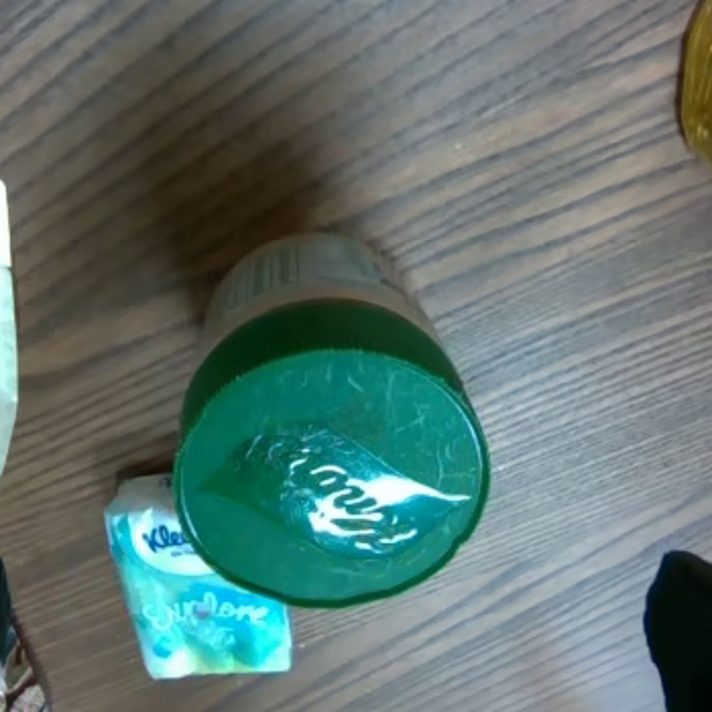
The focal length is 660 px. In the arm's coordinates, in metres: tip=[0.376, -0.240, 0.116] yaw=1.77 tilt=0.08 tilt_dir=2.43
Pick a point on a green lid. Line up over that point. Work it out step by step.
Green lid: at (330, 464)
Spot straight below the gripper: (301, 442)
Error right in the picture ≈ 0.006 m
Error up in the picture ≈ -0.005 m
Picture right, in the arm's axes = (cos(yaw), sin(yaw)) = (cos(1.77), sin(1.77)) = (-0.198, 0.980)
Picture up, in the arm's axes = (-sin(yaw), cos(yaw)) = (-0.980, -0.198)
Move = error right × picture right + error up × picture up = 0.006 × (-0.198, 0.980) + (-0.005) × (-0.980, -0.198) = (0.004, 0.007) m
Target = tip + move = (0.376, -0.240) + (0.004, 0.007) = (0.380, -0.233) m
Length of the move = √(0.004² + 0.007²) = 0.008 m
Lined up already (within 0.02 m)? 0.008 < 0.02, so yes
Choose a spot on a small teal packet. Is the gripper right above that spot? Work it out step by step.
Small teal packet: at (214, 629)
Spot straight below the gripper: (301, 442)
Error right in the picture ≈ -0.027 m
Error up in the picture ≈ -0.111 m
Picture right, in the arm's axes = (cos(yaw), sin(yaw)) = (cos(1.77), sin(1.77)) = (-0.198, 0.980)
Picture up, in the arm's axes = (-sin(yaw), cos(yaw)) = (-0.980, -0.198)
Move = error right × picture right + error up × picture up = -0.027 × (-0.198, 0.980) + (-0.111) × (-0.980, -0.198) = (0.114, -0.004) m
Target = tip + move = (0.376, -0.240) + (0.114, -0.004) = (0.490, -0.244) m
Length of the move = √(0.114² + (-0.004)²) = 0.114 m
Lined up (within 0.02 m)? 0.114 ≥ 0.02, so no
